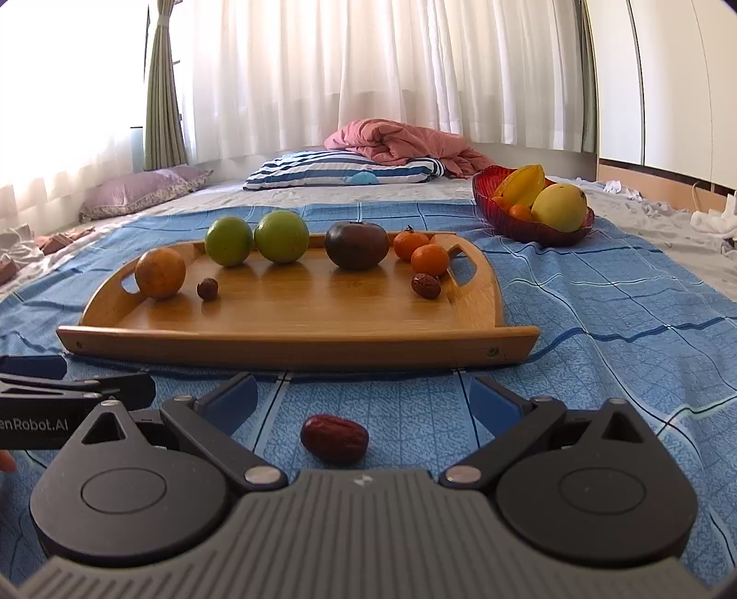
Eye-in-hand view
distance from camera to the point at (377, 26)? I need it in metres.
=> 1.333 metres
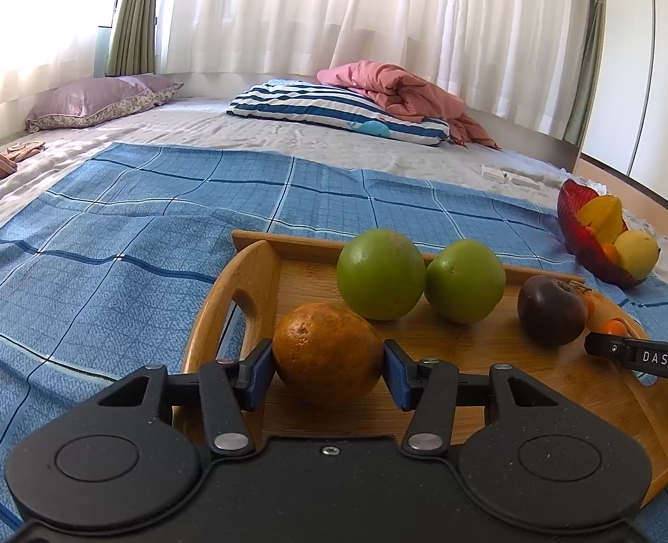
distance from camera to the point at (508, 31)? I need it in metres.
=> 1.133 metres
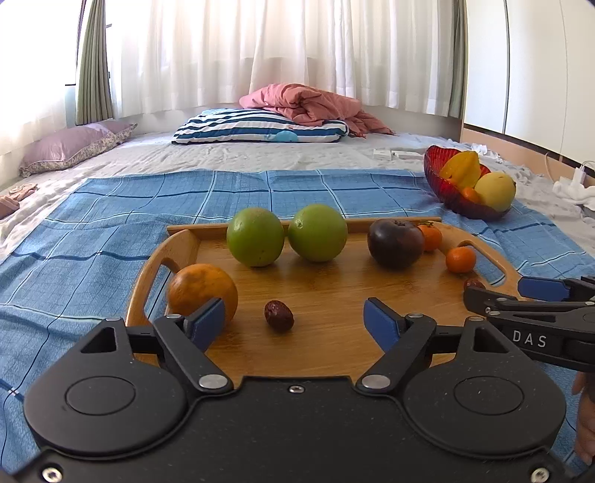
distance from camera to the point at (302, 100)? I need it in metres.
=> 0.996 metres
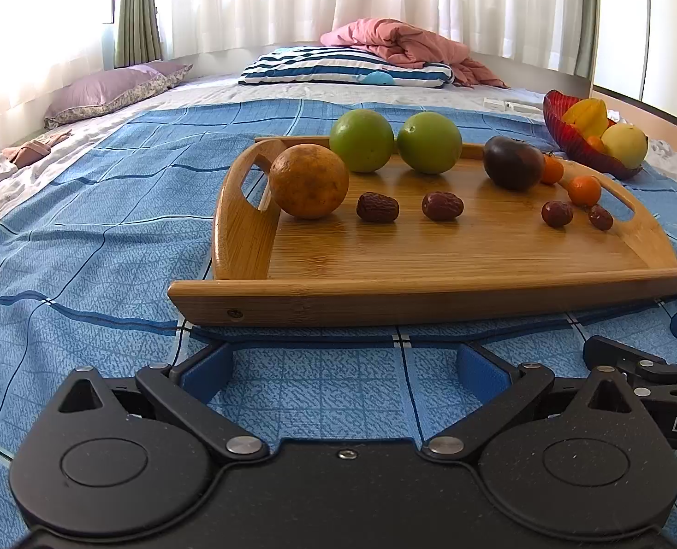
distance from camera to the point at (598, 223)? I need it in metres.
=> 0.239 metres
